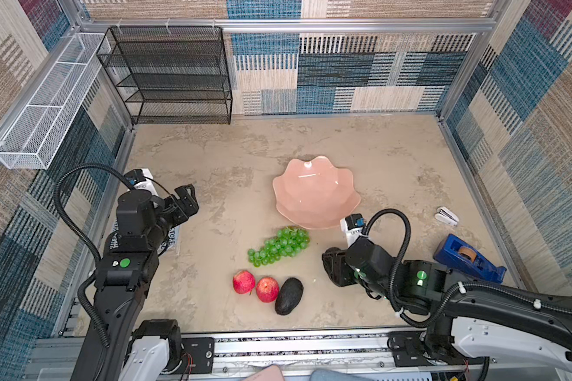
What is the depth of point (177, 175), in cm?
107.6
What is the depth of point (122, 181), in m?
0.63
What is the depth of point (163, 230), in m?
0.64
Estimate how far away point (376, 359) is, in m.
0.75
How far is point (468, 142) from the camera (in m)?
1.13
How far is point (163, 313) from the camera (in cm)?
81.1
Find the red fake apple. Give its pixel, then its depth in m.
(267, 288), 0.795 m
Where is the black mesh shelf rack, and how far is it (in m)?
(163, 75), 1.132 m
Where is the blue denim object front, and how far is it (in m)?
(324, 379), 0.694 m
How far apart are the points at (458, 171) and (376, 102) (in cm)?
37.3
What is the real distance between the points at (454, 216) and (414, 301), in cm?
48.8
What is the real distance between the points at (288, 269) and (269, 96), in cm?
60.7
